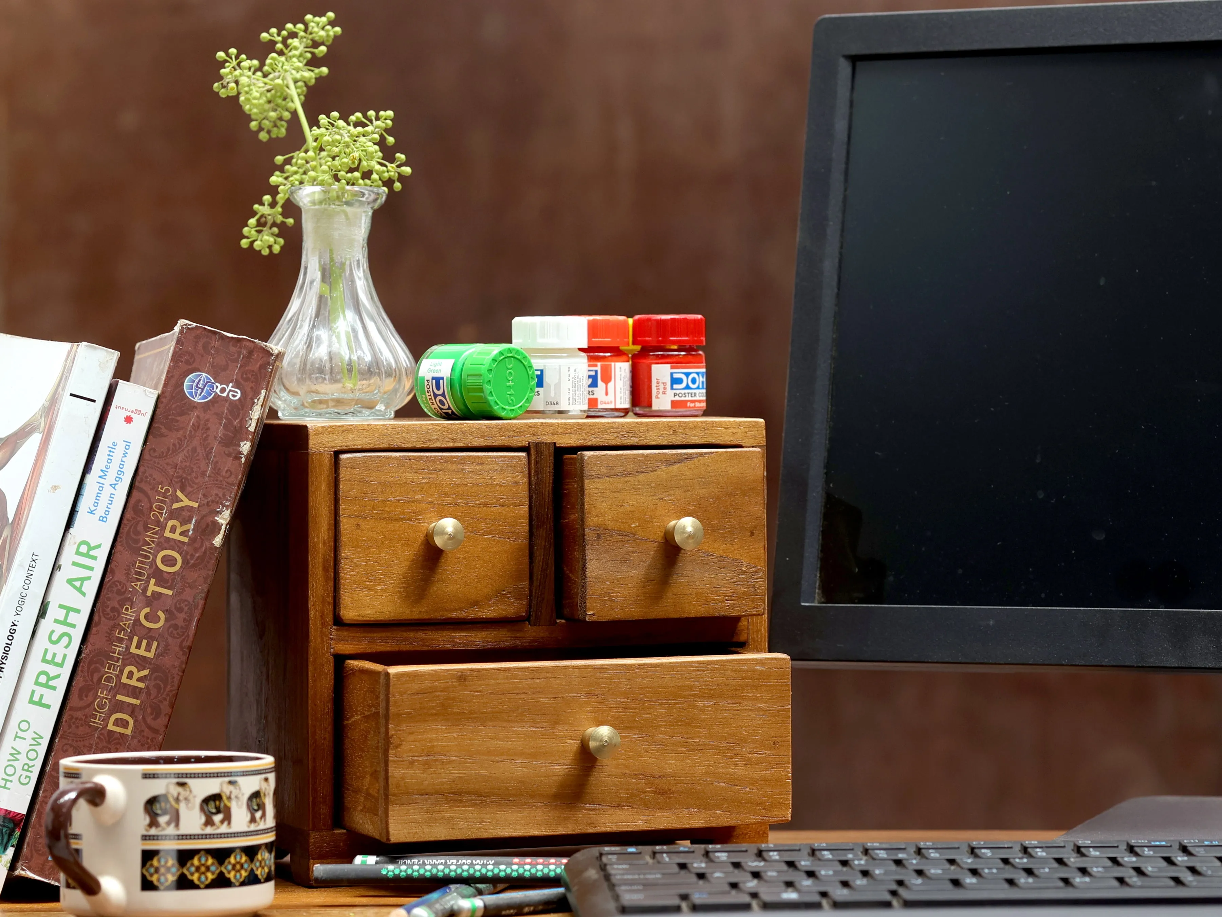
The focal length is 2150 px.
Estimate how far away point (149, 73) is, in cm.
133.7
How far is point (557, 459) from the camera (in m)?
0.975
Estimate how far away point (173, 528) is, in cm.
92.4
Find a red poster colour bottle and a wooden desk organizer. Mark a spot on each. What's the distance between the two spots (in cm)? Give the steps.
Red poster colour bottle: at (667, 366), depth ≈ 102.4 cm
Wooden desk organizer: at (507, 632), depth ≈ 96.7 cm
Offset across the image ≈ 14.3 cm
Depth offset = 102.4 - 96.7 = 5.7 cm
Straight-line distance = √(offset across the image² + depth offset²) = √(14.3² + 5.7²) = 15.4 cm
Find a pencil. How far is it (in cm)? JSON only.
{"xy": [436, 872], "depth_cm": 89.6}
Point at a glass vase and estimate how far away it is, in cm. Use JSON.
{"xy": [338, 319], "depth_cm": 102.9}
